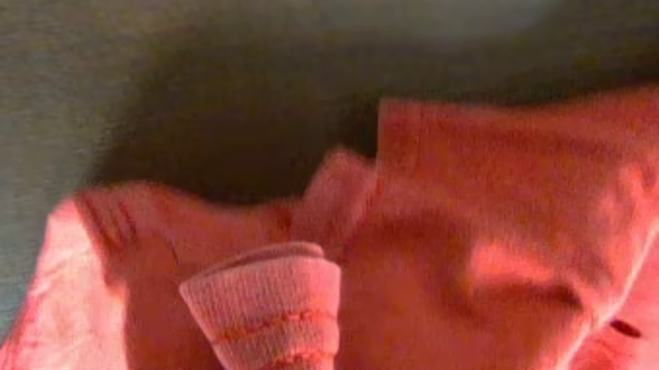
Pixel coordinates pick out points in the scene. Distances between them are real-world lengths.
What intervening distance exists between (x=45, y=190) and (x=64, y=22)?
5.5 centimetres

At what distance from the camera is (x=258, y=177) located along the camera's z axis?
224mm

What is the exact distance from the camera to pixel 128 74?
20.7cm

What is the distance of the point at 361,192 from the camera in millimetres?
226

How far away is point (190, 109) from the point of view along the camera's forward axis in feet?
0.703

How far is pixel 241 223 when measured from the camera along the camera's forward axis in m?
0.215

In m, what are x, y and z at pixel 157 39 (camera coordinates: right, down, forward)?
(-0.056, -0.047, 0.207)

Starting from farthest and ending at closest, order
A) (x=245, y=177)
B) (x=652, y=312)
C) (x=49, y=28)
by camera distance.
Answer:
1. (x=652, y=312)
2. (x=245, y=177)
3. (x=49, y=28)

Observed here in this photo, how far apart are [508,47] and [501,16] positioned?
0.038ft

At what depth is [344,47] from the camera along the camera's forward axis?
22.0 centimetres

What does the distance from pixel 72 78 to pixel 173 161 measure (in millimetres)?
41

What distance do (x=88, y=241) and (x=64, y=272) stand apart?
1.5 cm

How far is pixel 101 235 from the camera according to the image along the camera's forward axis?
0.203 metres

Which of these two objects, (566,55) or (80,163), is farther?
(566,55)

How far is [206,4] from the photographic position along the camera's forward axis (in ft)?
0.681

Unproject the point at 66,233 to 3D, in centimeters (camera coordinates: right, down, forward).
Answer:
(-8.8, 1.6, 20.8)

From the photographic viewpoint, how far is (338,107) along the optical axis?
0.225 m

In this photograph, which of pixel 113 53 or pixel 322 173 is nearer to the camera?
pixel 113 53

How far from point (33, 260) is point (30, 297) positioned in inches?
0.51

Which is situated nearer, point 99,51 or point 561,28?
point 99,51

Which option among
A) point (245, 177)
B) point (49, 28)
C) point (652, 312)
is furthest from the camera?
point (652, 312)

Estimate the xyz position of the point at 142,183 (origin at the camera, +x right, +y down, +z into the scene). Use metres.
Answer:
(-0.064, 0.000, 0.215)

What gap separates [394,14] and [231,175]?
0.261ft
